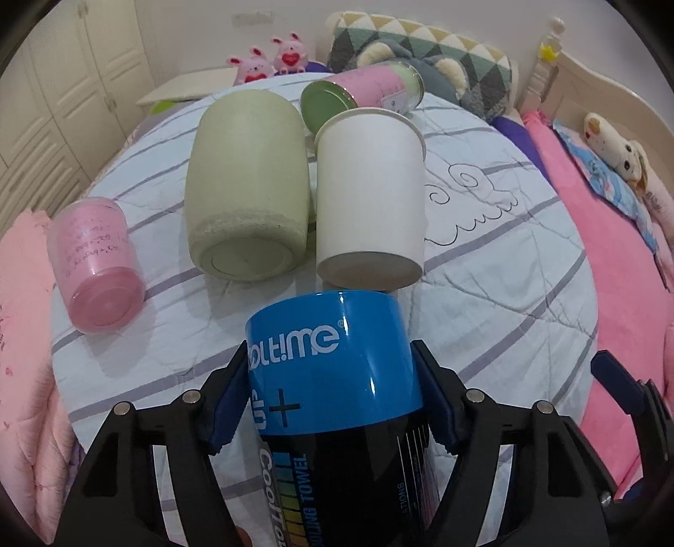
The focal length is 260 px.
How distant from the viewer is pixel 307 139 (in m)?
0.21

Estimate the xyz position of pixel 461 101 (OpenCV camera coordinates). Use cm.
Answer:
(40.8, -54.6, 59.7)

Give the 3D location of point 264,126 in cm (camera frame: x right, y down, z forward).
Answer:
(-3.6, -8.1, 12.1)

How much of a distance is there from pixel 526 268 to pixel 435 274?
83 millimetres

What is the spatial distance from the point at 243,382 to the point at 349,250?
0.07m

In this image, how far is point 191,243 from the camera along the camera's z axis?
10.7 centimetres

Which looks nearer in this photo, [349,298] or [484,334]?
[349,298]

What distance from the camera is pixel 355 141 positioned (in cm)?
11.9

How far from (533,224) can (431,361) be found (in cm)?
18.6

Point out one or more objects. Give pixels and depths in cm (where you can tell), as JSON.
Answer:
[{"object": "pink cup", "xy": [97, 265]}, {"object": "round quilted table", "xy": [485, 274], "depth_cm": 15.1}, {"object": "pale green cup", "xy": [249, 185], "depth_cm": 10.6}, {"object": "white paper cup", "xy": [371, 198], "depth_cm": 11.0}]

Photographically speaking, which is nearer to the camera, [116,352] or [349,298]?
[349,298]

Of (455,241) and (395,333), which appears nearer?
(395,333)

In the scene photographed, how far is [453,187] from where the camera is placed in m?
0.19

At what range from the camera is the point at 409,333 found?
0.435ft

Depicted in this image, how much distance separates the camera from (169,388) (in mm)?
111

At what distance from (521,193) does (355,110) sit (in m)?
0.19

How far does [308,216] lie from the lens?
129 millimetres

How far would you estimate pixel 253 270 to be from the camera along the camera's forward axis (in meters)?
0.13
